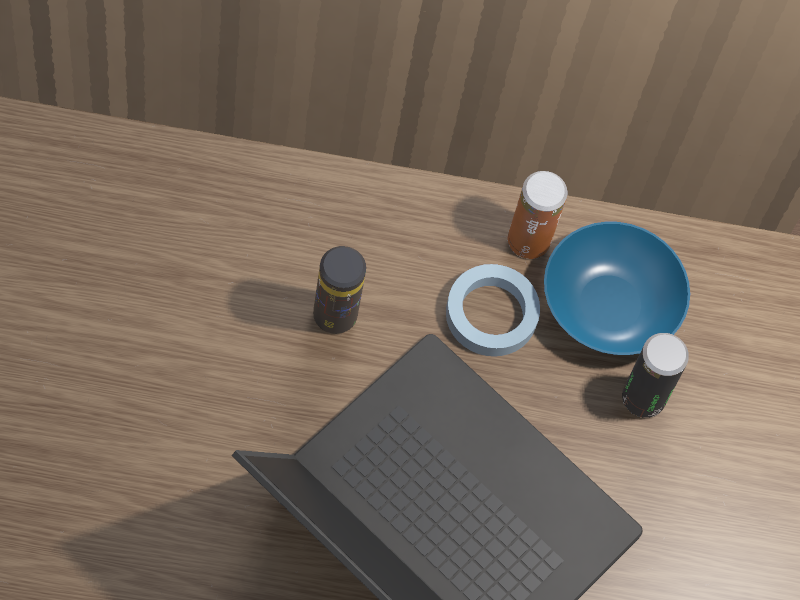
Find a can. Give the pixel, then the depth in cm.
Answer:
(537, 214), 258.4 cm

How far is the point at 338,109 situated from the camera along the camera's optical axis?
328.3cm

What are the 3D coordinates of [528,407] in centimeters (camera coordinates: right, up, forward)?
(15.1, -12.7, 260.8)

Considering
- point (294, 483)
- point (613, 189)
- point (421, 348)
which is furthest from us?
point (613, 189)

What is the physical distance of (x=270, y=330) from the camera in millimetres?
2618

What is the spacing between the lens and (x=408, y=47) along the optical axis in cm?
310.4

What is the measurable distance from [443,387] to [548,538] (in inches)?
8.58

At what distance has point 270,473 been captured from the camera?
236.3 centimetres

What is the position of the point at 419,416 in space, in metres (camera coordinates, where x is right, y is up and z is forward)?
(0.023, -0.136, 2.576)

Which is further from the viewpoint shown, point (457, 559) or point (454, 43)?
point (454, 43)

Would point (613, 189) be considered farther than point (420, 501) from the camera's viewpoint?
Yes

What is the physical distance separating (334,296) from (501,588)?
0.381 metres

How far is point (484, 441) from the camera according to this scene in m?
2.571

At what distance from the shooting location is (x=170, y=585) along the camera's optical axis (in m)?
2.473

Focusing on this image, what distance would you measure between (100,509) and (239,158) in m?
0.482

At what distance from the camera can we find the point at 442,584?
249.1cm

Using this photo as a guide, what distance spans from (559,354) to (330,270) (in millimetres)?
315

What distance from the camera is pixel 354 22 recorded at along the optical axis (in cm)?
306.7
